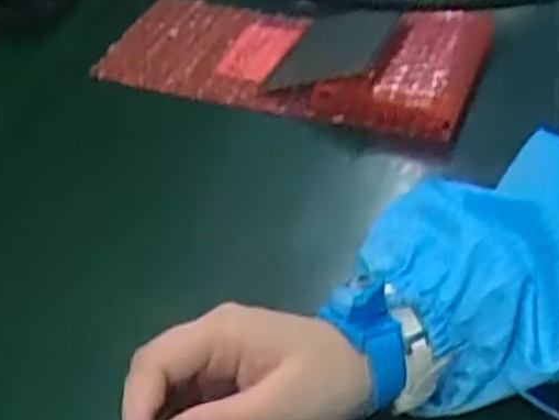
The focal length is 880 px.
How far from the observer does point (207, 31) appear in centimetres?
68.7

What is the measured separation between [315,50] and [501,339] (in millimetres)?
348

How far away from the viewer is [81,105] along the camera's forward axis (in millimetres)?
692

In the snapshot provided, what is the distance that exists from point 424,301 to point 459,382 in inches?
1.61

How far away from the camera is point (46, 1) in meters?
0.722

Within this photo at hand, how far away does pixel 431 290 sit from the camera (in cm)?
39.4

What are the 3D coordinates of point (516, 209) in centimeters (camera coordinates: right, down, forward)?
(11.2, 0.0, 41.4)

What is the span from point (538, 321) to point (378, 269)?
8.0cm

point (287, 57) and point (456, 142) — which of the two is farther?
point (287, 57)

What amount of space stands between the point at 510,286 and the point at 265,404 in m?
0.122

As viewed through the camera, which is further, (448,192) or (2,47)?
(2,47)

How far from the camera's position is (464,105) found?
589 mm

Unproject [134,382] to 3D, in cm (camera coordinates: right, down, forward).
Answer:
(-5.4, 6.4, 32.6)

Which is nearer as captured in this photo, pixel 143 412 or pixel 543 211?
pixel 143 412

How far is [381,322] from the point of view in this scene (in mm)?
373

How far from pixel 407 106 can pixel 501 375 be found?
22.7cm

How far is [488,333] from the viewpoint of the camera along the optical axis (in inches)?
15.24

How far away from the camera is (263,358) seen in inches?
13.73

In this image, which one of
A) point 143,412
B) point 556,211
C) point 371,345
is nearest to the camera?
point 143,412

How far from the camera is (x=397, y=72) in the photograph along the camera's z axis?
0.567 meters

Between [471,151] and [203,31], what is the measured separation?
0.781 ft

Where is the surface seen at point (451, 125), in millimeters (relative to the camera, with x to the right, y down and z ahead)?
(113, -55, 578)

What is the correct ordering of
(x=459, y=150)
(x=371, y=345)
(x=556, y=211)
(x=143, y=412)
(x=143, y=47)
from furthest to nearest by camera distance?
(x=143, y=47) > (x=459, y=150) > (x=556, y=211) > (x=371, y=345) > (x=143, y=412)
